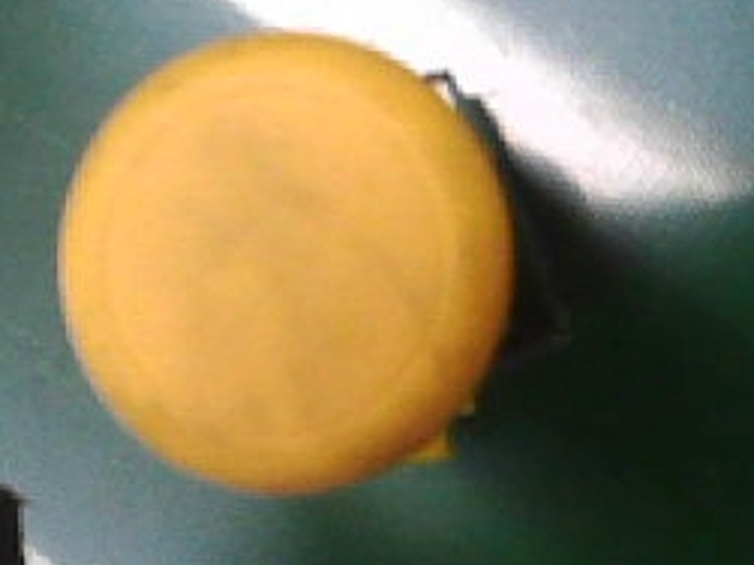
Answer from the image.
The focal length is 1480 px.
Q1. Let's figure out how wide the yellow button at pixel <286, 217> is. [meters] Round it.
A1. 0.04

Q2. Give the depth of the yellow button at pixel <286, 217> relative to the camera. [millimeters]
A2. 113

